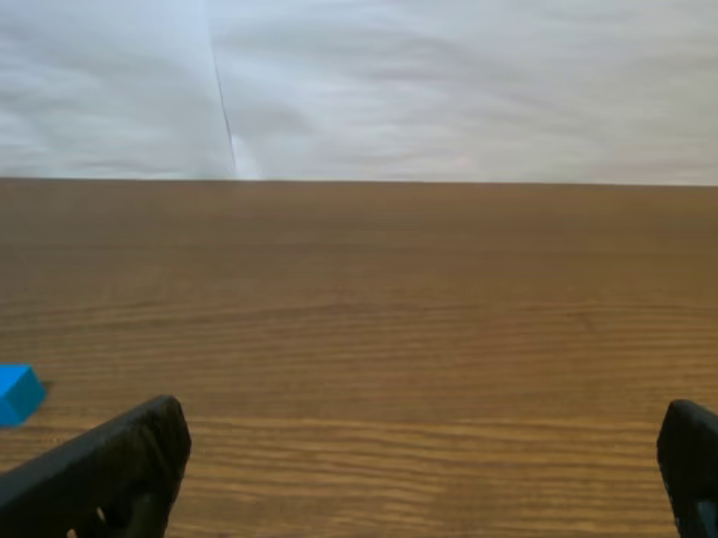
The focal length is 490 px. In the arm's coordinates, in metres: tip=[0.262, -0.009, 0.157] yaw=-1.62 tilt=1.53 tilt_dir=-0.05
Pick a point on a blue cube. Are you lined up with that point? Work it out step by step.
Blue cube: pixel (3, 395)
Where the gripper would land if lowered vertically: below the image
Error right in the image ≈ -0.254 m
Error up in the image ≈ 0.140 m
Image right, in the arm's axes = (cos(yaw), sin(yaw)) = (cos(-1.62), sin(-1.62)) = (-0.049, -0.999)
Image up, in the arm's axes = (-sin(yaw), cos(yaw)) = (0.999, -0.049)
Move = error right · image right + error up · image up = -0.254 · (-0.049, -0.999) + 0.140 · (0.999, -0.049) = (0.152, 0.247) m
New position = tip + move = (0.262, -0.009) + (0.152, 0.247) = (0.414, 0.238) m
Distance to move = √(0.152² + 0.247²) = 0.290 m
Lined up (within 0.02 m)? 0.290 ≥ 0.02, so no
